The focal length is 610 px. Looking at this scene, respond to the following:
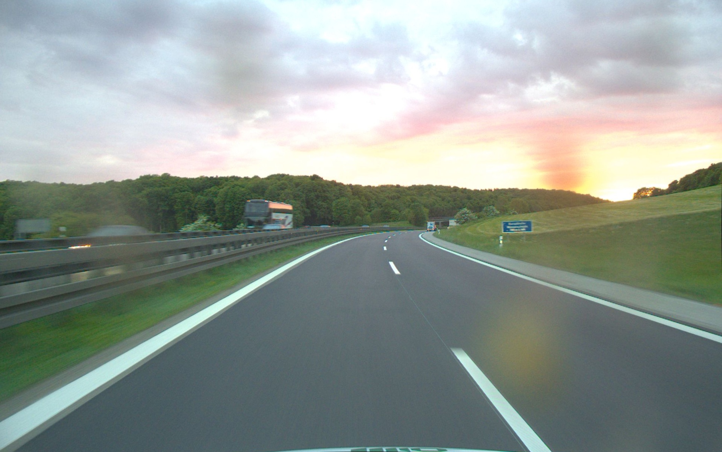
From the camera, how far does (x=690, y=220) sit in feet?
173

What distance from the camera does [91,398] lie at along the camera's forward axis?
17.5 ft

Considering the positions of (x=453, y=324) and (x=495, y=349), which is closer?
(x=495, y=349)

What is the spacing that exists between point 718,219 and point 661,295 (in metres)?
48.8

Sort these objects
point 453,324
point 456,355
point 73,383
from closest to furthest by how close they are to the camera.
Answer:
1. point 73,383
2. point 456,355
3. point 453,324

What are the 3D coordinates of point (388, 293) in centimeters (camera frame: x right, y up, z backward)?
(48, -150, -1347)

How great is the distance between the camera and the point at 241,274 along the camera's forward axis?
54.5ft

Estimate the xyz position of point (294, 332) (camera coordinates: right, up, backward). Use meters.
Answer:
(-1.02, -1.46, -8.51)

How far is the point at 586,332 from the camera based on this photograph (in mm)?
8827

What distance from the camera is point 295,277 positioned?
17110mm

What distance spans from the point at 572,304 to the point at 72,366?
29.2ft

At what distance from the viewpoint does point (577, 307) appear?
37.9 feet

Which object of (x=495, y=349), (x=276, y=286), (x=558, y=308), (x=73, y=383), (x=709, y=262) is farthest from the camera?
(x=709, y=262)

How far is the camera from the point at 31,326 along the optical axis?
7632 millimetres

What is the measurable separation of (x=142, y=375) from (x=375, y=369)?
2351 mm

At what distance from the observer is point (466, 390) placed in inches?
226

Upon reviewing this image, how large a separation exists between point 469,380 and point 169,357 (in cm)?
337

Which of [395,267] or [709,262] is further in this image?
[709,262]

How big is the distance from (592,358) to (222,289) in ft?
28.5

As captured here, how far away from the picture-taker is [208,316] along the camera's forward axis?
32.5 feet

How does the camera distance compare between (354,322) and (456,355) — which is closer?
(456,355)

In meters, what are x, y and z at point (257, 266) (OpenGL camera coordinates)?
(-3.51, -1.33, -19.36)

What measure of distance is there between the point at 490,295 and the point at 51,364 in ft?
30.1
